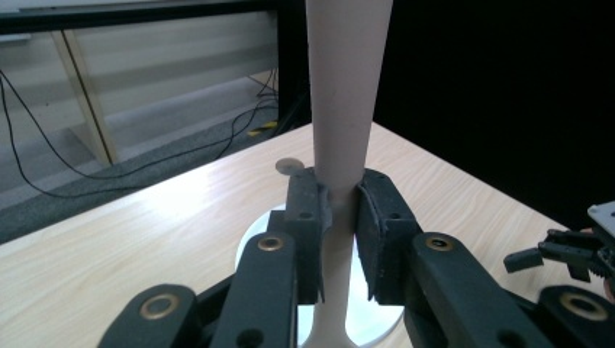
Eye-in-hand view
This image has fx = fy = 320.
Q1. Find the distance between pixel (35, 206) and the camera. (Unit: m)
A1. 1.274

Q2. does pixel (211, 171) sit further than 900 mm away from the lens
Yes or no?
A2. no

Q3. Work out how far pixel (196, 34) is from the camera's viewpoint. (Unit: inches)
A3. 59.6

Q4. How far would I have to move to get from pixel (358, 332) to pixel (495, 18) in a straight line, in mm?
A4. 935

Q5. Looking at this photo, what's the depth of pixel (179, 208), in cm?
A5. 44.2

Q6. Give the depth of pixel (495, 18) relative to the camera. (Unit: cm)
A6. 86.7

